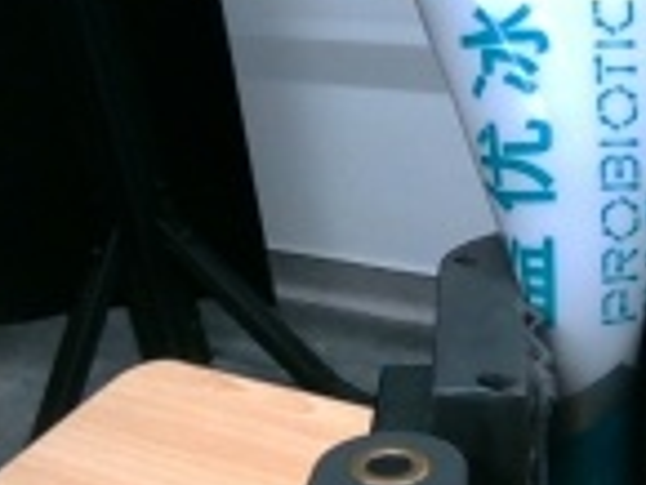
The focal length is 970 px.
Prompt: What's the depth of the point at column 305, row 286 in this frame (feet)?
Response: 5.9 ft, roughly.

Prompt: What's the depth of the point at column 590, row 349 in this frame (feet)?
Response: 0.3 ft, roughly.

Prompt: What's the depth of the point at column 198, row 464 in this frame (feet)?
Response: 1.7 ft, roughly.

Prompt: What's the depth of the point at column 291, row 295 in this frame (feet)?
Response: 5.9 ft, roughly.

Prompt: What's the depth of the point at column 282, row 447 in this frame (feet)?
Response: 1.7 ft, roughly.

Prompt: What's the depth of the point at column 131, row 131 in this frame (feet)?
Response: 4.7 ft, roughly.

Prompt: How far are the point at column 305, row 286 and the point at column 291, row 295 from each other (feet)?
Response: Best guess: 0.1 ft.

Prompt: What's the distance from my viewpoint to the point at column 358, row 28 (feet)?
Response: It's roughly 5.0 ft from the lens.

